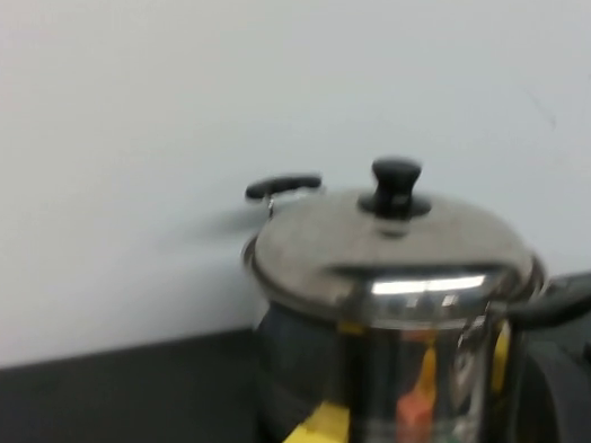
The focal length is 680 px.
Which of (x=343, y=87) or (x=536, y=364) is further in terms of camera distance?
(x=343, y=87)

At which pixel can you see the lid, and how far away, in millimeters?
(395, 246), 468 millimeters

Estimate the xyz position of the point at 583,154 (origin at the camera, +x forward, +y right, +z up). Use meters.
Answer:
(0.785, 0.332, 0.077)

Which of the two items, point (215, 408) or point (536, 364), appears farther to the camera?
point (215, 408)

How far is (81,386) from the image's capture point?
2.022 ft

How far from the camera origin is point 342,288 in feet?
1.471

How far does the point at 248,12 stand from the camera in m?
0.594

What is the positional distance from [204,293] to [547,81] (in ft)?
1.403

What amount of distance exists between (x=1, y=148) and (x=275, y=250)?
25.5cm

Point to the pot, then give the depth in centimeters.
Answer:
(389, 381), 46.7 centimeters

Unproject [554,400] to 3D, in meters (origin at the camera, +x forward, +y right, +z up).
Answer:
(0.090, 0.034, -0.024)

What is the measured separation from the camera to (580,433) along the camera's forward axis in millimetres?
81

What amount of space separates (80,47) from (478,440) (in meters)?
0.439

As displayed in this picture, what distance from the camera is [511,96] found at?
28.47 inches

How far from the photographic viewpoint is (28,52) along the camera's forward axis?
1.798 ft

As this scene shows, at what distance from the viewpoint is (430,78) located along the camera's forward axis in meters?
0.682

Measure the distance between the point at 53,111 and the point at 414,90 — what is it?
0.340 m

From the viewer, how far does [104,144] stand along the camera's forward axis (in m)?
0.597
